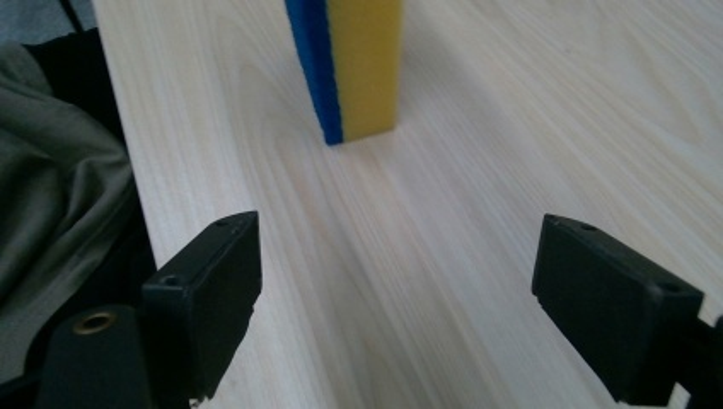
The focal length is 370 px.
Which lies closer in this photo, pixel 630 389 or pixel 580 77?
pixel 630 389

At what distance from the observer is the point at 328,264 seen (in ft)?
0.51

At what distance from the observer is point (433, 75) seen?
0.19 meters

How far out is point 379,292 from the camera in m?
0.15

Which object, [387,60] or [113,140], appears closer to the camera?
[387,60]

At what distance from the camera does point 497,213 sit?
158mm

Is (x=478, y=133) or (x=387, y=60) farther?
(x=478, y=133)

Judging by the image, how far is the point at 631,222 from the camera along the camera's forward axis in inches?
6.08

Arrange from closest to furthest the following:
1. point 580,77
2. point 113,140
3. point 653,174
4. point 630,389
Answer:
point 630,389
point 653,174
point 580,77
point 113,140

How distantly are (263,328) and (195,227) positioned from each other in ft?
0.18

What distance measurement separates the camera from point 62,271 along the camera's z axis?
247 mm

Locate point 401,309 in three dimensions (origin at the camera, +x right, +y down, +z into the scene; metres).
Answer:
(0.016, 0.042, 0.146)

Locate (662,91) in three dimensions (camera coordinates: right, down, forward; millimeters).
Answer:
(147, -55, 179)

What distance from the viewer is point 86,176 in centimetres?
27.7

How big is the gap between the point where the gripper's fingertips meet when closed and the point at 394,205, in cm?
5.2

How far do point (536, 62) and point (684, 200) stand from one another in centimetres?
9.2

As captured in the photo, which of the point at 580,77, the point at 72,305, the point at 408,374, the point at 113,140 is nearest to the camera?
the point at 408,374

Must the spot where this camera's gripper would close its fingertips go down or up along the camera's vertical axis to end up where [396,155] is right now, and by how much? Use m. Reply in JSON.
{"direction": "up", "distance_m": 0.029}

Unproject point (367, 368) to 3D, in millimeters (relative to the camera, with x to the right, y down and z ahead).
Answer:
(2, 62, 138)

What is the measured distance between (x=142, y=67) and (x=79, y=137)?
0.13 meters

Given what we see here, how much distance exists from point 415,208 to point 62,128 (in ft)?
0.94

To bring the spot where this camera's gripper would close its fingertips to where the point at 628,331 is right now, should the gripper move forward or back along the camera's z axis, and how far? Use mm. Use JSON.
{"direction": "back", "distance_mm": 45}

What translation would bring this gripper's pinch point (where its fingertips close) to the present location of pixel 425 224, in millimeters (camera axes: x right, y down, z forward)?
(19, 2, 47)

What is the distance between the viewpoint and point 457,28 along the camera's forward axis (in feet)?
0.66

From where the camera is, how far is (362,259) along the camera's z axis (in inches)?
6.10

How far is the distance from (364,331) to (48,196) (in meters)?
0.25

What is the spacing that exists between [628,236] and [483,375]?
84 mm
